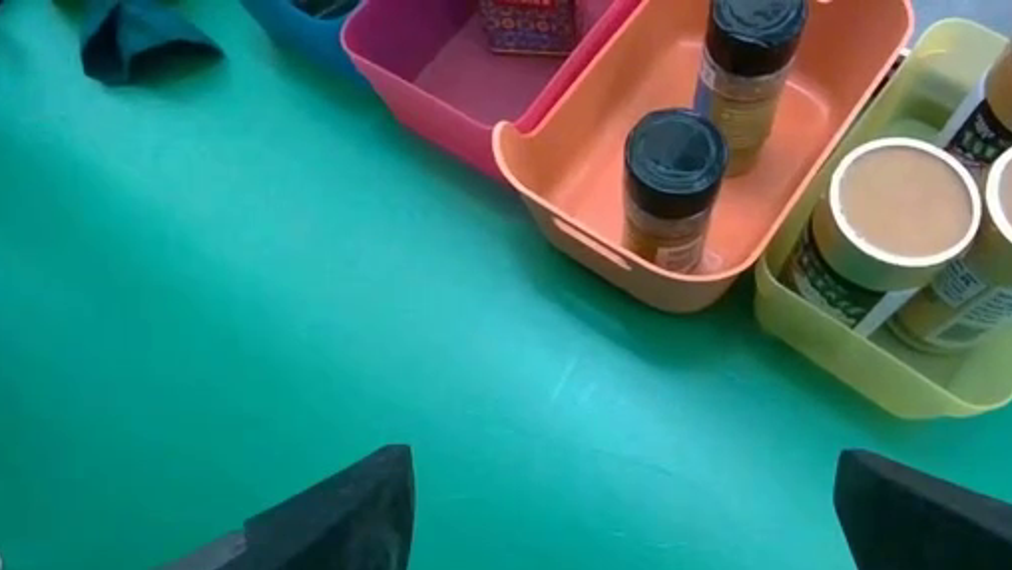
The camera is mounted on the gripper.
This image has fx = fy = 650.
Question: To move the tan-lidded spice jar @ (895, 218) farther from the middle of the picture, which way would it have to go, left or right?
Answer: right

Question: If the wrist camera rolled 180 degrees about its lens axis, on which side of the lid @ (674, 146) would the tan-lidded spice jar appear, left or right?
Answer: left

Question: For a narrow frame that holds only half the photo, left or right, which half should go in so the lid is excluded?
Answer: left

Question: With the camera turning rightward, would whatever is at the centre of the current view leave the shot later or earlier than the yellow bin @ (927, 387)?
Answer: earlier

